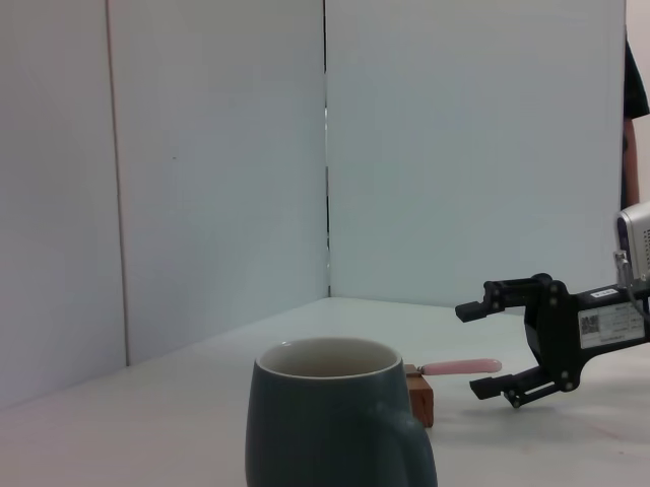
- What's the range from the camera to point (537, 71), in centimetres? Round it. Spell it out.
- Eighty-three centimetres
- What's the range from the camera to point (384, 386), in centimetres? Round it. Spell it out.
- Thirty-one centimetres
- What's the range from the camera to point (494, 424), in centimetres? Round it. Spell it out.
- Forty-nine centimetres
